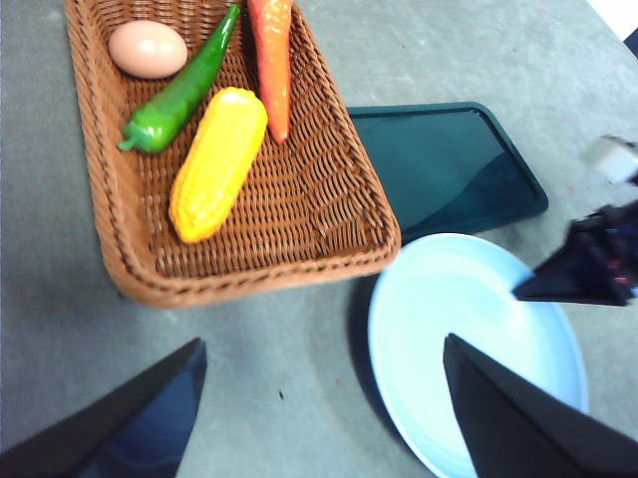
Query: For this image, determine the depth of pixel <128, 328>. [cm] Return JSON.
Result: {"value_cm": 29.3}
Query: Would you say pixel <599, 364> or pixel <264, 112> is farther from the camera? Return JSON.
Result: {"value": "pixel <599, 364>"}
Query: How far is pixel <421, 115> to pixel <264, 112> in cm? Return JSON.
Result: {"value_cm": 23.5}
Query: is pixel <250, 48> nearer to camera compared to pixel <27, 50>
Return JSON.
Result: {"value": false}
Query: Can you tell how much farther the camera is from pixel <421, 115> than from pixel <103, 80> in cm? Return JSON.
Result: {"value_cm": 20.8}
